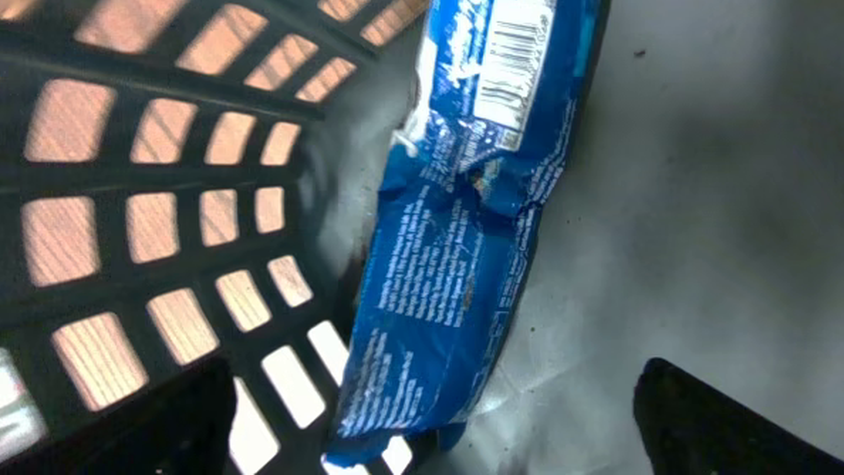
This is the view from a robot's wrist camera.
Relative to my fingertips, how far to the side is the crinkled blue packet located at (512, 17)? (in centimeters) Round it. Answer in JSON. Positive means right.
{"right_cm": 2}
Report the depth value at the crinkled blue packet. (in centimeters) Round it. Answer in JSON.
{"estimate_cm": 13}
